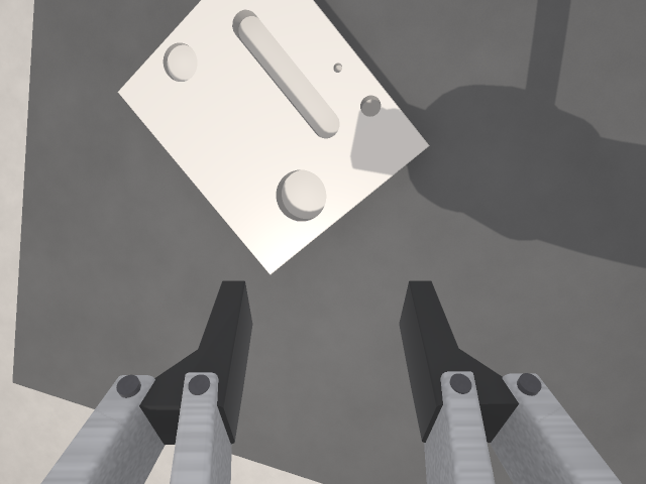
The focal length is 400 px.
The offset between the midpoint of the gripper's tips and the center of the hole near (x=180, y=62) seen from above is 0.16 meters.
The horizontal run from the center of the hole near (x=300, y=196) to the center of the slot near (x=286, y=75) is 0.08 meters.
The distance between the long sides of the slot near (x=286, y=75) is 0.02 meters.
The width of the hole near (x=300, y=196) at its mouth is 0.03 meters.
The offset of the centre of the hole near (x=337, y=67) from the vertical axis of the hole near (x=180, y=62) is 0.10 meters.
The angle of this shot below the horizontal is 76°.
